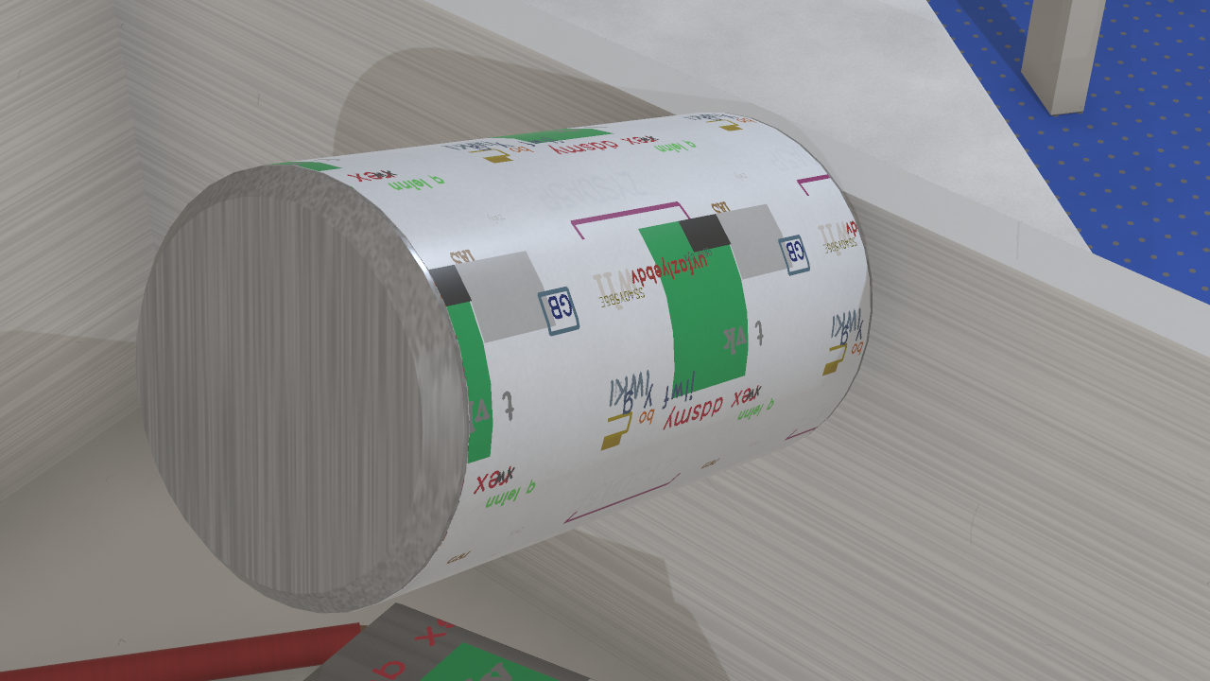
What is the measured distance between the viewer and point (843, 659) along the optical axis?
0.44m

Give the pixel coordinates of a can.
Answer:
(489, 342)

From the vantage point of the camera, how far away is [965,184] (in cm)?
65.8

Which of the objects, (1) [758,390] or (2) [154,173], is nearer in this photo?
(1) [758,390]

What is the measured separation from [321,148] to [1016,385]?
0.18 m

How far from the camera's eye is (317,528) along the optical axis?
0.29 meters

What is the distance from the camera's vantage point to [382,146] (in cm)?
45.2

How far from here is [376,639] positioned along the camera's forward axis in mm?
416

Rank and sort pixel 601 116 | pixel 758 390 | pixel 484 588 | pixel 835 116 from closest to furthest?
pixel 758 390 → pixel 601 116 → pixel 484 588 → pixel 835 116

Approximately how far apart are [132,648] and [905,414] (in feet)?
0.71

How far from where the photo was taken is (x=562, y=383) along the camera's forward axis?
0.948 ft

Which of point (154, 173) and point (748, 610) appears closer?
point (748, 610)

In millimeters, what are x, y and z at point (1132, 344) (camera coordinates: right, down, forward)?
(90, 1, 342)

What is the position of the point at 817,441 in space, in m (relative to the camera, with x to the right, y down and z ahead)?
(0.043, 0.021, 0.408)

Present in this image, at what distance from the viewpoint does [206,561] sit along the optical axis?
522 millimetres

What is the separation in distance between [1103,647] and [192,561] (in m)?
0.24

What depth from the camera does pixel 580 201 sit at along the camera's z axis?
1.006 feet
